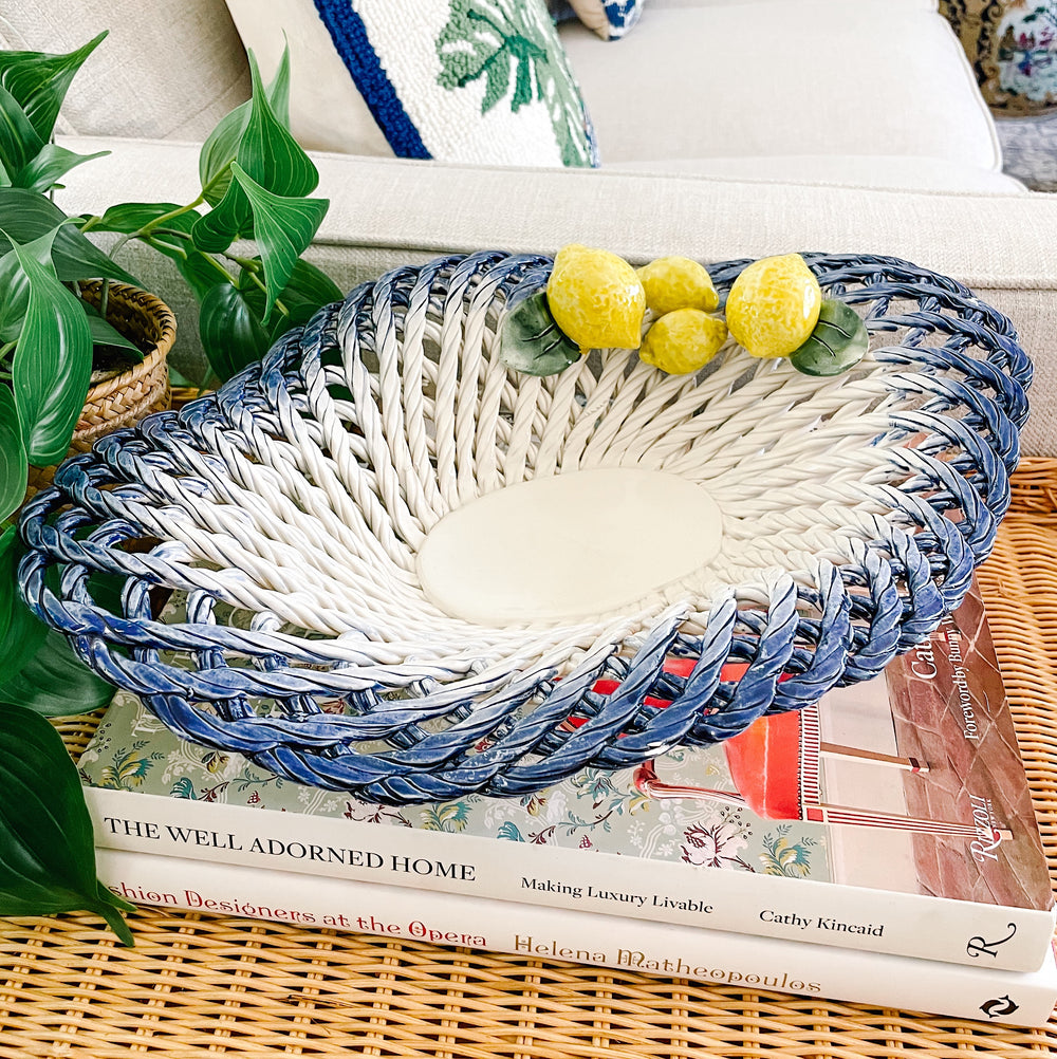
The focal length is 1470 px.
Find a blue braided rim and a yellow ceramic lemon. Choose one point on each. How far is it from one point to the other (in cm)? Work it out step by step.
Blue braided rim: pixel (539, 711), depth ≈ 48.3 cm
Yellow ceramic lemon: pixel (596, 298), depth ≈ 61.0 cm
Gap in the image plane ≈ 15.8 cm
Depth gap = 61.0 - 48.3 = 12.7 cm
Distance = √(gap in the image plane² + depth gap²) = √(15.8² + 12.7²) = 20.3 cm
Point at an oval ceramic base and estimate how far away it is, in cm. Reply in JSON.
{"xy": [569, 545], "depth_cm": 60.6}
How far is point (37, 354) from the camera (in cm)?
51.0
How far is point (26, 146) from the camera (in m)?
0.589
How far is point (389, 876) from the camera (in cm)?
53.7
